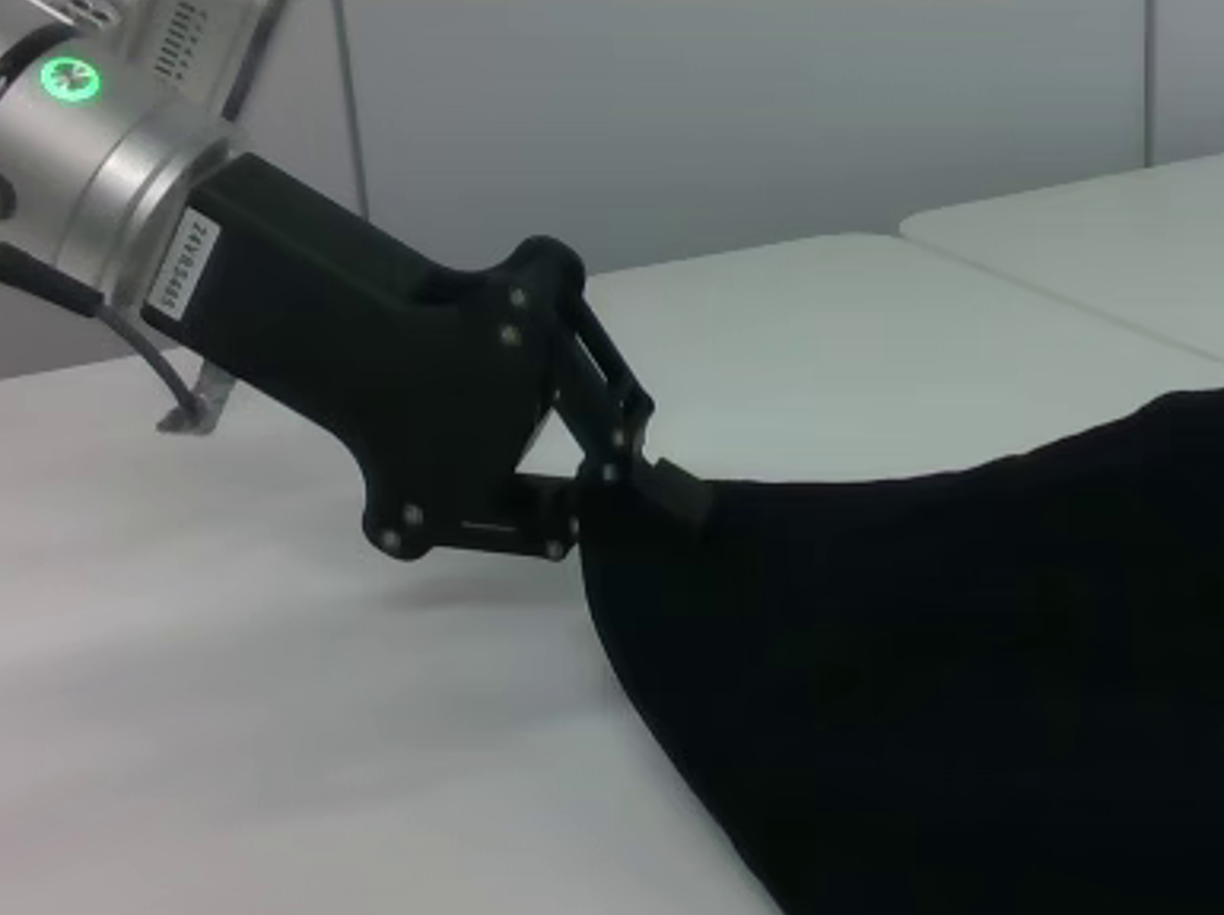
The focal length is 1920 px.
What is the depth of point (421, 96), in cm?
86.1
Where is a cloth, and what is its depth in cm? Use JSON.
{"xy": [1142, 741], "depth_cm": 42.1}
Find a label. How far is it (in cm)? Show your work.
Position in the image: (195, 233)
Endpoints: (162, 314), (204, 218)
Size in pixels = sqrt((204 - 162)^2 + (314 - 218)^2) = 105 px
Physical size: about 2.5 cm
Distance = focal length * physical size / size in pixels = 1920 * 2.5 / 105 = 45.7 cm
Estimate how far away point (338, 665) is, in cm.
48.4
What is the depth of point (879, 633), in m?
0.470
